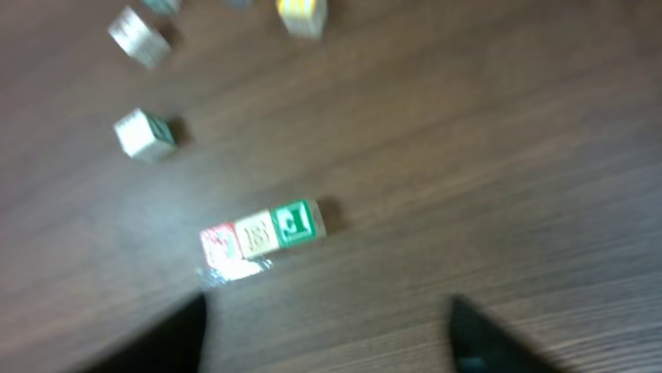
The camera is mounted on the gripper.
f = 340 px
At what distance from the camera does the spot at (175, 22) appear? approximately 328mm
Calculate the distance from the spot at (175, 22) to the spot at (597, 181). approximately 383mm
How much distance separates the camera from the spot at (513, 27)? approximately 252mm
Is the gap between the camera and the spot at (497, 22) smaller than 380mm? yes
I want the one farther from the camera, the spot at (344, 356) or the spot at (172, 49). the spot at (172, 49)
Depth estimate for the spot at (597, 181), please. approximately 228mm
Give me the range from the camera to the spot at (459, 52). approximately 259mm
